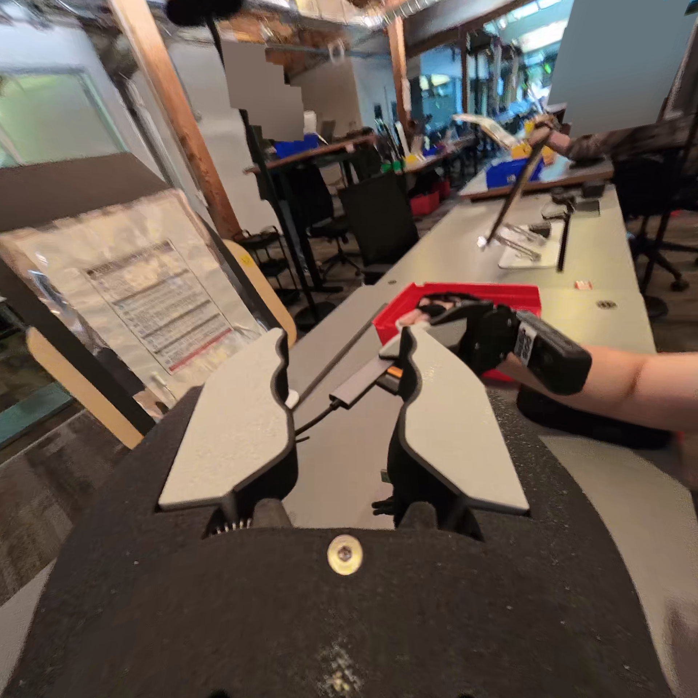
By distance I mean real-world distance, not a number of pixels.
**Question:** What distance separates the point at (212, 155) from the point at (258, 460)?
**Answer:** 5.88m

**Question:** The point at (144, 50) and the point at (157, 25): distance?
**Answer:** 1.01m

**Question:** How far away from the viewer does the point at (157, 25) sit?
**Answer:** 2.75m

